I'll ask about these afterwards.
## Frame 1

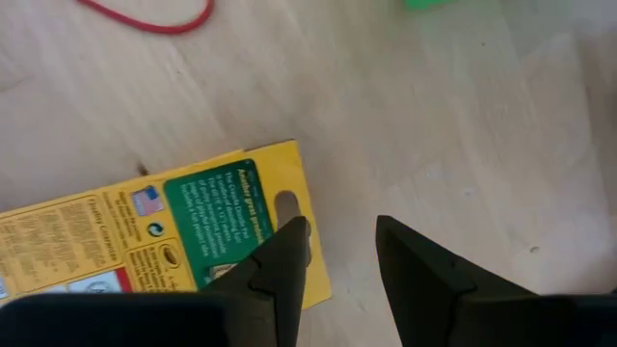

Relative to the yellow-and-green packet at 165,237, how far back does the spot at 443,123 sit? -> 3.3 centimeters
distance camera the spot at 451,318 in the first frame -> 5.9 centimeters
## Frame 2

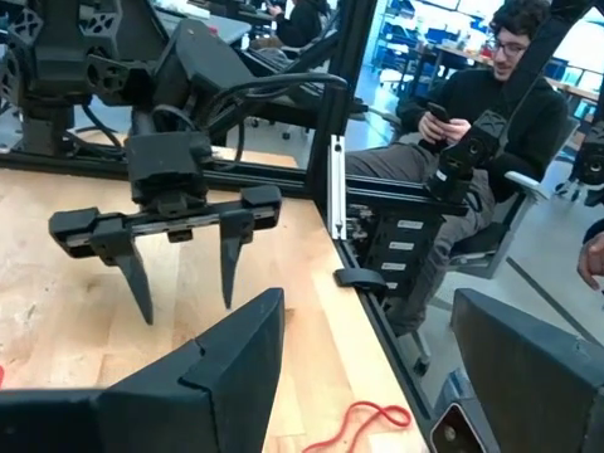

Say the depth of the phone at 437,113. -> 130.7 centimeters
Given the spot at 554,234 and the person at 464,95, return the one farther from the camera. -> the spot at 554,234
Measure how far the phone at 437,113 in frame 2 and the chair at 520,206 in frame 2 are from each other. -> 45.1 centimeters
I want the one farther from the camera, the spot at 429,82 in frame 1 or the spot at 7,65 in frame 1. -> the spot at 429,82 in frame 1
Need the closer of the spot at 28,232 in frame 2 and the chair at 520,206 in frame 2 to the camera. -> the spot at 28,232 in frame 2
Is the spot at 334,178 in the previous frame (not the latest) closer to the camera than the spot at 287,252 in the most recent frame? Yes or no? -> yes
